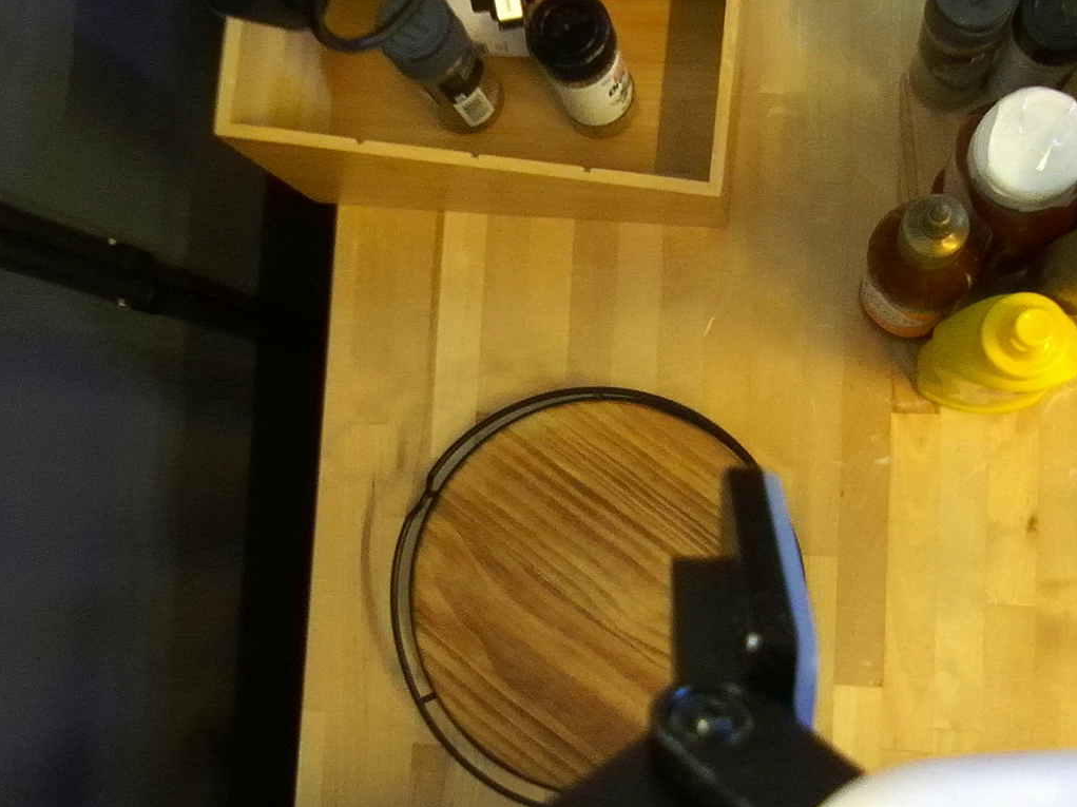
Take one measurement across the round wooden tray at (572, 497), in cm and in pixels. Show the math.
True size ≈ 24.0 cm
Edges: (470, 769), (620, 389)
Size in pixels = √((620 - 470)² + (769 - 389)²) = 409 px
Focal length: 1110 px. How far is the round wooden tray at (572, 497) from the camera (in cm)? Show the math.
Distance = focal length × true size / size in pixels = 1110 × 24.0 / 409 = 65.1 cm
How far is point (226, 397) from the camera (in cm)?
87.7
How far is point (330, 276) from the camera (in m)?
0.725
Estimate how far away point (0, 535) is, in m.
0.650
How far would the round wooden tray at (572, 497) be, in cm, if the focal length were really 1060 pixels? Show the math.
Distance = focal length × true size / size in pixels = 1060 × 24.0 / 409 = 62.2 cm
